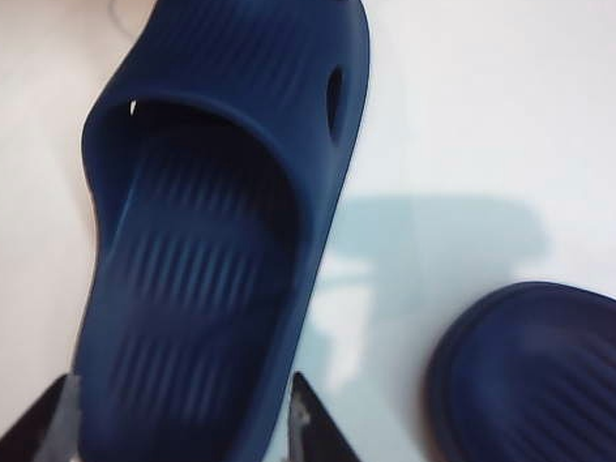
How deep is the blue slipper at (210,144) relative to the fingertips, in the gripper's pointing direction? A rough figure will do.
Around 7 inches forward.

